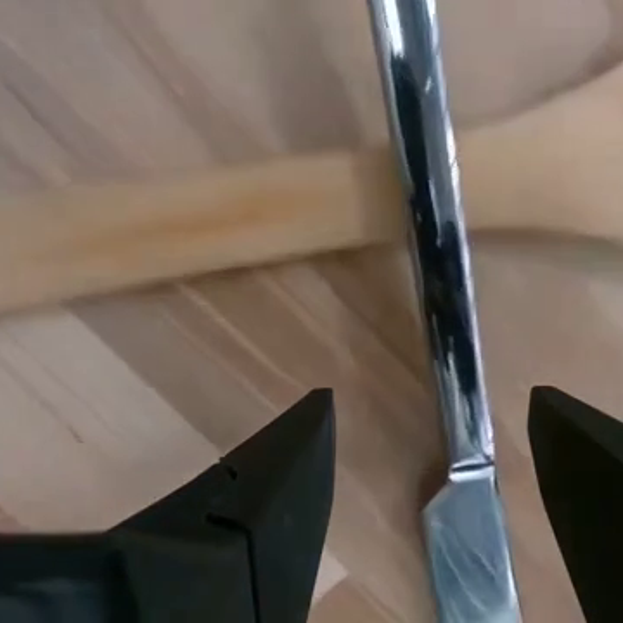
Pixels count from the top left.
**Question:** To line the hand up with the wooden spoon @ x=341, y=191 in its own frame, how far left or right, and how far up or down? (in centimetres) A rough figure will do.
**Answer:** Move 2 cm to the left and 4 cm up.

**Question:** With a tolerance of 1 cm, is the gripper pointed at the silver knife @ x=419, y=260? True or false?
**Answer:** False

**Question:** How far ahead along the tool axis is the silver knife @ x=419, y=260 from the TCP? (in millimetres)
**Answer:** 13 mm or so.

